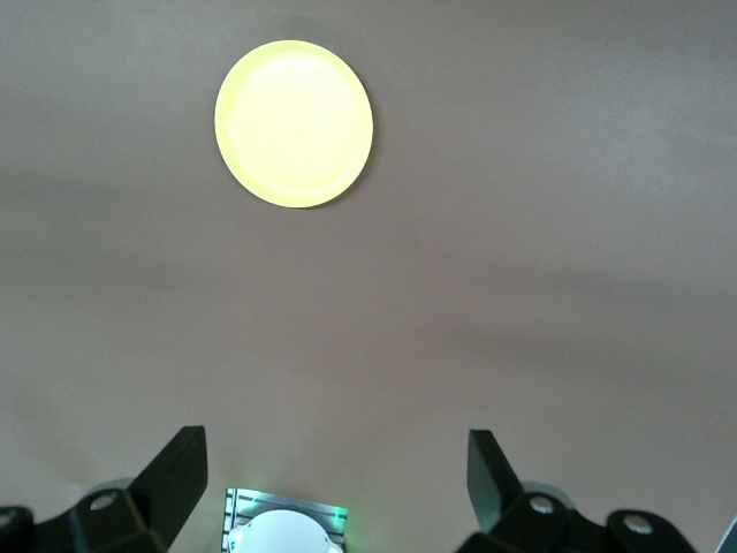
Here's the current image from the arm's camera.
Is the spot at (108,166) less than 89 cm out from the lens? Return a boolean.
true
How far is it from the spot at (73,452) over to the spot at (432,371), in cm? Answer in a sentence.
The spot at (73,452) and the spot at (432,371) sit about 58.2 cm from each other.
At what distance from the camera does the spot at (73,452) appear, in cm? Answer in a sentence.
The camera is separated from the spot at (73,452) by 69.9 cm.
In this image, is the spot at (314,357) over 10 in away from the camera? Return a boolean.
true
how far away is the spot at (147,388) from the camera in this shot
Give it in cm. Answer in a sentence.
In camera coordinates, the spot at (147,388) has a depth of 65.6 cm.
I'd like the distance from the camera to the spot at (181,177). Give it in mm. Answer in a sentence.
In this image, the depth of the spot at (181,177) is roughly 558 mm.
